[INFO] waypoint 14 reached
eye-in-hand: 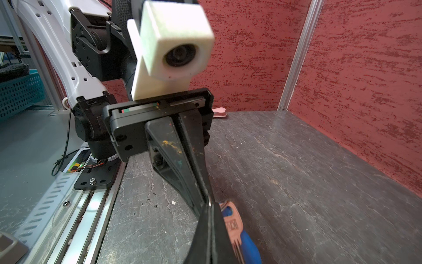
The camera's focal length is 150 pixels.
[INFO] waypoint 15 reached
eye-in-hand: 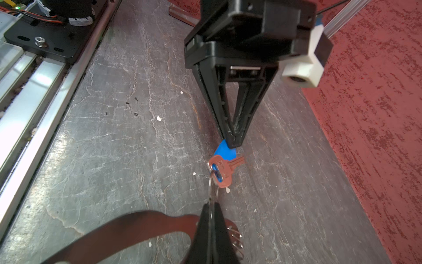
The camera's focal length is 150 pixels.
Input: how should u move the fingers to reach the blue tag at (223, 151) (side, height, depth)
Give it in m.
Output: right 0.014 / up 0.002 / forward 0.065
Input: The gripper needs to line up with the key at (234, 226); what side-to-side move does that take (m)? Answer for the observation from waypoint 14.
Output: right 0.017
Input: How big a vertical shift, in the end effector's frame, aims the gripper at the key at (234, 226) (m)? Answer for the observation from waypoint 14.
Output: down 0.009
